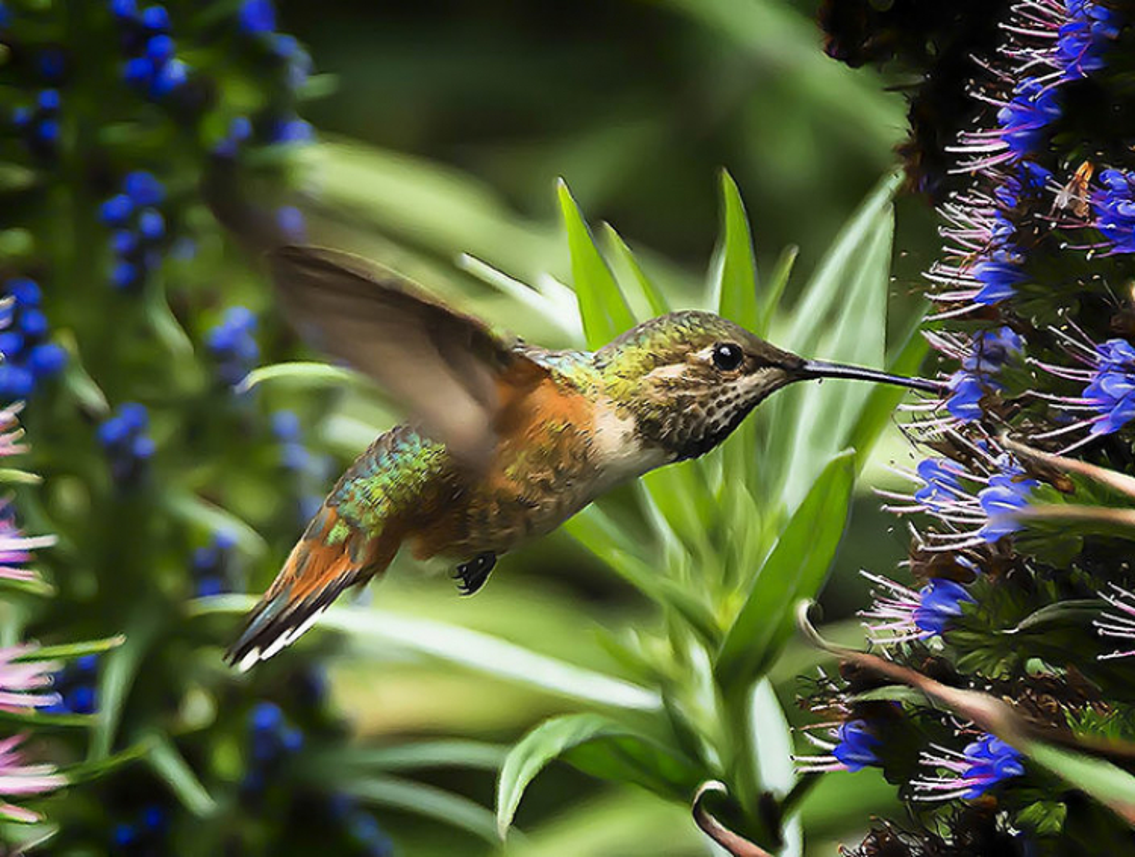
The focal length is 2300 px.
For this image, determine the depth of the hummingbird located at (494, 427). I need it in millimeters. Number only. 256
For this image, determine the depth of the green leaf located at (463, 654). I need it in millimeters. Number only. 289
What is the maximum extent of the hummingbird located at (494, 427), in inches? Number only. 3.1
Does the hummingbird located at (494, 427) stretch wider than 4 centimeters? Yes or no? No
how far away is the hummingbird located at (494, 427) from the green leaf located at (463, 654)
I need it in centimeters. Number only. 4.4
